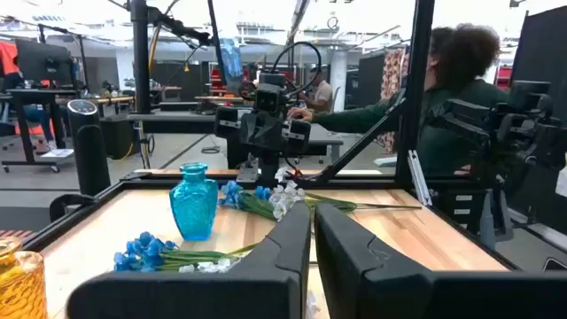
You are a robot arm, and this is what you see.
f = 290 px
Q1. How far across, left or right, is the yellow vase located at [22, 276] from the jaws? Round it. Use a full sentence.
A1. Taken left-right from the claw, the yellow vase located at [22, 276] is located 11 in to the left.

Q2. Must the end effector translate rightward to align with the teal vase located at [193, 196]?
A2. no

Q3. Find how much the yellow vase located at [22, 276] is above or below the end effector axis, per the wrist camera. Round it. Use a full sentence.
A3. In the wrist view, the vertical jog that puts the tool tip in line with the yellow vase located at [22, 276] is 6 in down.

Q4. In the direction the gripper is pointing, how far off is the yellow vase located at [22, 276]? Round it. Use a full sentence.
A4. Measured along the approach axis, the fingertips are short of the yellow vase located at [22, 276] by 5 in.

Q5. How far does the TCP still need to travel forward to reach the level of the teal vase located at [193, 196]? Round it. Use a full sentence.
A5. The gripper's remaining advance to be level with the teal vase located at [193, 196] is 13 in.

